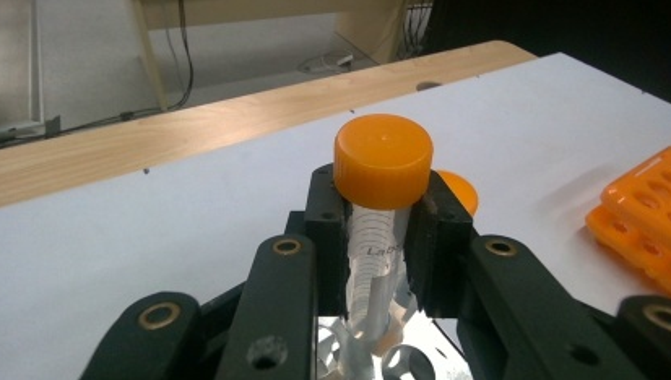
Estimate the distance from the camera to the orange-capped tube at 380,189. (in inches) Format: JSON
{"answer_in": 3.2}
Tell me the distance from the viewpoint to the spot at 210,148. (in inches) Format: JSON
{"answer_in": 13.1}
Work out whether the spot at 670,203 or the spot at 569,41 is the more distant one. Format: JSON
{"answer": "spot at 569,41"}
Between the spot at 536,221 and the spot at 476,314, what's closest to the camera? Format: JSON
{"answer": "spot at 476,314"}
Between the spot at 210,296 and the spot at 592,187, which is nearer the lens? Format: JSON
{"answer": "spot at 210,296"}
